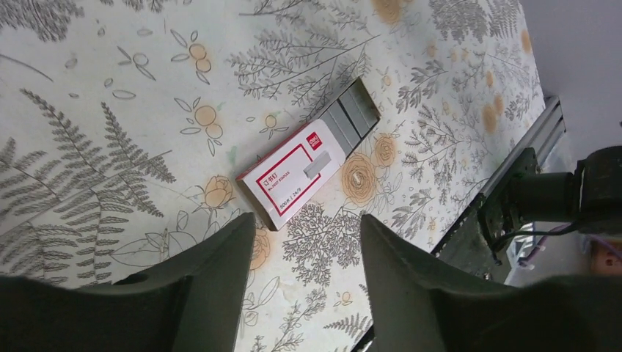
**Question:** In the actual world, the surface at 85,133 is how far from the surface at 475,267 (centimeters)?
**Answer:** 37.8 centimeters.

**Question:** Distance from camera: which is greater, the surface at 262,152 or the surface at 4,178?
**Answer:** The surface at 262,152.

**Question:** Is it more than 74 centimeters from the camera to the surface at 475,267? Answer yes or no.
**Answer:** No.

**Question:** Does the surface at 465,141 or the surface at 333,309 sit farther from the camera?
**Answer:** The surface at 465,141.

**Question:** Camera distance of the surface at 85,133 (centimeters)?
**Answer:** 14.4 centimeters.

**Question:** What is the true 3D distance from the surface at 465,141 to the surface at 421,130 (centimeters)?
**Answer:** 8.9 centimeters.

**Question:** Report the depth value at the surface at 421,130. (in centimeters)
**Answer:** 31.0 centimeters.

